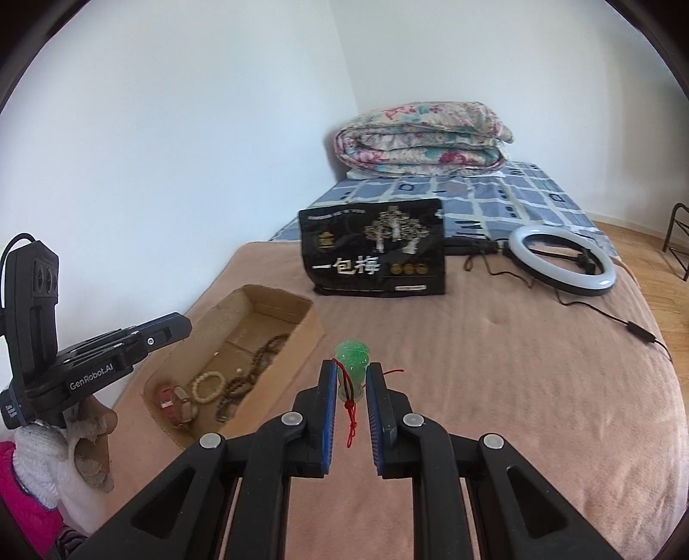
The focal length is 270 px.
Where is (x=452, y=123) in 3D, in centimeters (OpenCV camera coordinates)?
(40.1, -66.4, 78.1)

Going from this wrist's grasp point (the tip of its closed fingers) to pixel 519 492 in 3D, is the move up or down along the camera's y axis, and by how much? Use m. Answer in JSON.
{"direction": "down", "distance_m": 0.017}

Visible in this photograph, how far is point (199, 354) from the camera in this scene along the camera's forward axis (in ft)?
1.23

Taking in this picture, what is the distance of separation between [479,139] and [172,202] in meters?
1.04

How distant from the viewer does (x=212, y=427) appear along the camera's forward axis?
0.954ft

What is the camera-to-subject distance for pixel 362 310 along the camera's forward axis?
42.1 centimetres

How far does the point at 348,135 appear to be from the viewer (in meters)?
0.95

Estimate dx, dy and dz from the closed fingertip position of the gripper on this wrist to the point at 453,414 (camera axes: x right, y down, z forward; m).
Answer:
(0.117, 0.091, 0.128)

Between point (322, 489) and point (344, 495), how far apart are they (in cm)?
2.5

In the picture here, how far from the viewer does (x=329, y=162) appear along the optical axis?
1068mm

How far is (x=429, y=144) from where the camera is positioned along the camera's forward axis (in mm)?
898

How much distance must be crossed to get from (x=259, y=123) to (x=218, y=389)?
743 millimetres

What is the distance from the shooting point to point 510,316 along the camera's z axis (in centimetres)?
34.3

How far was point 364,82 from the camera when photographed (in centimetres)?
113.4

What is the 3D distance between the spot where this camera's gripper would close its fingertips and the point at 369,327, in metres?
0.26

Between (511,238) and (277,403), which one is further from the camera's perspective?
(511,238)

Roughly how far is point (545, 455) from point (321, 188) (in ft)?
3.63

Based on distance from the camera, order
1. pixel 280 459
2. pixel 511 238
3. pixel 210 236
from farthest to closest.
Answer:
pixel 210 236
pixel 511 238
pixel 280 459

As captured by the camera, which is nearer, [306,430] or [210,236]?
[306,430]

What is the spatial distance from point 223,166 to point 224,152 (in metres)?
0.04

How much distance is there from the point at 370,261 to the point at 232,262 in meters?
0.40

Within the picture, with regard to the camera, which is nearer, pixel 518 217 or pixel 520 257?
pixel 520 257

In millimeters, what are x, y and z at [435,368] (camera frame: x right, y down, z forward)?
(111, 86, 311)

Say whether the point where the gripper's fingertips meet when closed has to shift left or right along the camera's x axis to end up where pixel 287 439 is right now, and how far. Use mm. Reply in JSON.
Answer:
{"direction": "left", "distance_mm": 18}

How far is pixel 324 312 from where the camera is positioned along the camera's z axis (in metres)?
0.44

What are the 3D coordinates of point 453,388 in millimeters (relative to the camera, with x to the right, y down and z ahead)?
(126, 105, 282)

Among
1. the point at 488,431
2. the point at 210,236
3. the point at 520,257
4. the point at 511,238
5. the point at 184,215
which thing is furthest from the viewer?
the point at 210,236
